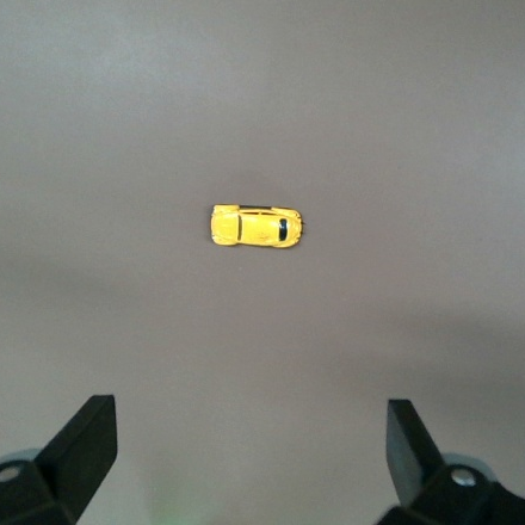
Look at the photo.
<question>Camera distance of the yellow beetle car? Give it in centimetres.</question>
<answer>52 cm</answer>
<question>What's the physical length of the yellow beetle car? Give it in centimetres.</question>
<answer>10 cm</answer>
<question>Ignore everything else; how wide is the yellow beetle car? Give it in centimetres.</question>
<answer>4 cm</answer>
